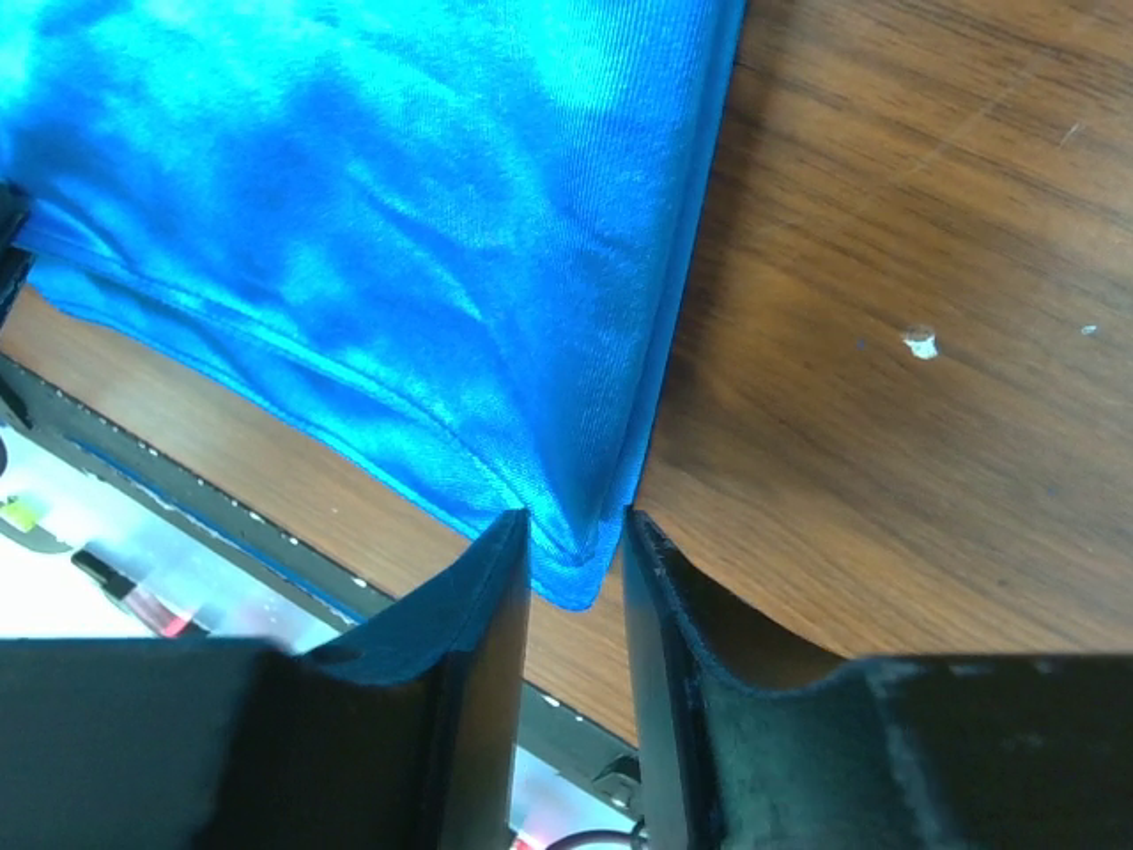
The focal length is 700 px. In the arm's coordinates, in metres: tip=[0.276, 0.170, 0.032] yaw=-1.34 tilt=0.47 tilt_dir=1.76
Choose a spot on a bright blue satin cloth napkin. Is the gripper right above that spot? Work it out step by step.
Bright blue satin cloth napkin: pixel (402, 220)
Going straight down, the gripper lands at: (582, 506)
Gap right in the image ≈ -0.046 m
Gap up in the image ≈ 0.051 m
Image right, in the arm's axes = (cos(yaw), sin(yaw)) = (cos(-1.34), sin(-1.34)) = (0.229, -0.973)
Image up, in the arm's axes = (-sin(yaw), cos(yaw)) = (0.973, 0.229)
Move = gap right * image right + gap up * image up = -0.046 * (0.229, -0.973) + 0.051 * (0.973, 0.229) = (0.039, 0.056) m
Goal = tip + move = (0.276, 0.170) + (0.039, 0.056) = (0.315, 0.226) m
Distance to move = sqrt(0.039^2 + 0.056^2) = 0.068 m
Lined up (within 0.02 m)? 0.068 >= 0.02, so no
